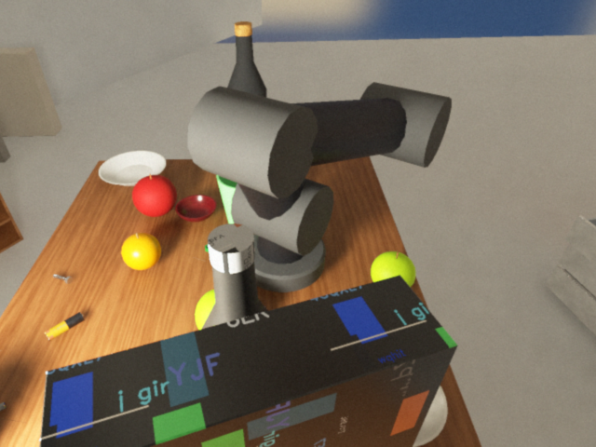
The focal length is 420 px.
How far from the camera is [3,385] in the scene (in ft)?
1.612

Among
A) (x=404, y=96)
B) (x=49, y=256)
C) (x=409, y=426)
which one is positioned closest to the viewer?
(x=409, y=426)

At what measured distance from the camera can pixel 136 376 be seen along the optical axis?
7.98 inches

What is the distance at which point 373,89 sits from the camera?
627 millimetres

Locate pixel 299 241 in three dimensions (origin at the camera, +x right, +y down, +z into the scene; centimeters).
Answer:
(0.1, 2.4, 56.4)

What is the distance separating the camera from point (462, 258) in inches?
78.49

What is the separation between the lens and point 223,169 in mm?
467

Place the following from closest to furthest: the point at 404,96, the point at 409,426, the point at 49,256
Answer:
the point at 409,426, the point at 404,96, the point at 49,256

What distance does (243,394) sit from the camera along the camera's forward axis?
199 mm

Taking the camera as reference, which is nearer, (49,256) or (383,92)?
(383,92)

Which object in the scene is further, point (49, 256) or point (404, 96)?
point (49, 256)

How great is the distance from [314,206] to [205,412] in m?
0.395

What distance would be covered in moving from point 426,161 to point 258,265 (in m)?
0.291

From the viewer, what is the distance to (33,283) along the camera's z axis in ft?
2.048

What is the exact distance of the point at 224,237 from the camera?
10.46 inches

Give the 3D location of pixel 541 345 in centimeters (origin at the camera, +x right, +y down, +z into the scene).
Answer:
(90.2, 45.6, 163.0)

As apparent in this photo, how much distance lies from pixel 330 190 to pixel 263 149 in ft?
0.635

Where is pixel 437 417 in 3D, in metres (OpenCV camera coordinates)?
(0.152, 0.214, 0.472)

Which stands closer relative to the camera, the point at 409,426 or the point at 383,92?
the point at 409,426

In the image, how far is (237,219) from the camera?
600 millimetres

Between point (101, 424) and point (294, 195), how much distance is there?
38.9cm

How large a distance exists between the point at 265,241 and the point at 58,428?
1.443 ft

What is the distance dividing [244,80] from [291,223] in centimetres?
33.0
